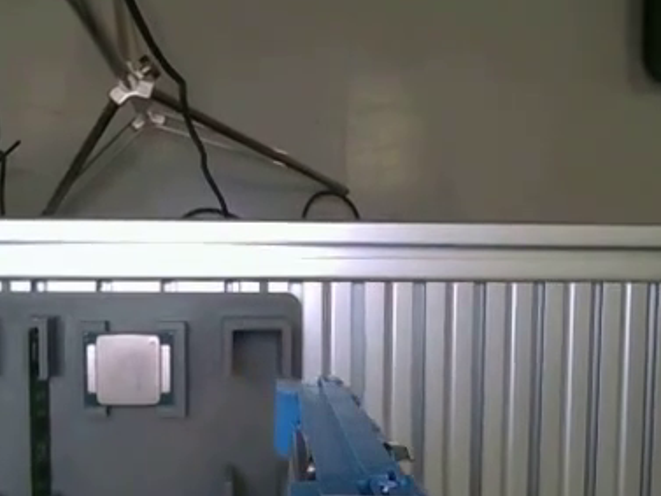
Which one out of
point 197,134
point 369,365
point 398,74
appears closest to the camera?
point 369,365

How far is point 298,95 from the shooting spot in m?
1.289

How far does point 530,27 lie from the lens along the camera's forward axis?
4.512 feet

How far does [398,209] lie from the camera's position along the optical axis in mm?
1305

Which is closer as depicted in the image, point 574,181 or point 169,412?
point 169,412

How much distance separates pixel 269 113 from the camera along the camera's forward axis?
1.277m

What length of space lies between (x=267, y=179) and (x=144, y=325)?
2.825ft

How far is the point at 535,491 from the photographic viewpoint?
1.508 ft

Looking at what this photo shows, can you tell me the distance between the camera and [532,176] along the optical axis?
4.430 ft

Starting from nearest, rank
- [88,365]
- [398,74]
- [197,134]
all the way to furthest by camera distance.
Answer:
[88,365]
[197,134]
[398,74]

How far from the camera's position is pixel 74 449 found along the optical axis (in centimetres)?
40.0

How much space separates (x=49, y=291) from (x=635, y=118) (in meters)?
1.260

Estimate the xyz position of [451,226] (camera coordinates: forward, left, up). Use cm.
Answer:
(46.4, -7.8, 1.3)

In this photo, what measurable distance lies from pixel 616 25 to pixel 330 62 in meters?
0.561

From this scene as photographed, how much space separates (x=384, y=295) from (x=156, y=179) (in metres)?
0.845

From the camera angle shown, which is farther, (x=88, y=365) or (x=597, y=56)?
(x=597, y=56)

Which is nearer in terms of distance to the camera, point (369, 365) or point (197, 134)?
point (369, 365)

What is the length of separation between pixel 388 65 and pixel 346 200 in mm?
266

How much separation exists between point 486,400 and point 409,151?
2.961 feet

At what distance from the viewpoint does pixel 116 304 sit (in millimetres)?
407

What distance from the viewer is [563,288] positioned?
47.4 centimetres

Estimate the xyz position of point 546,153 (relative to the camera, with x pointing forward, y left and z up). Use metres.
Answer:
(1.358, -0.404, 0.176)

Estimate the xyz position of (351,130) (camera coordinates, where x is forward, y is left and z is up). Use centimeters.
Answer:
(130.0, -3.6, 21.2)
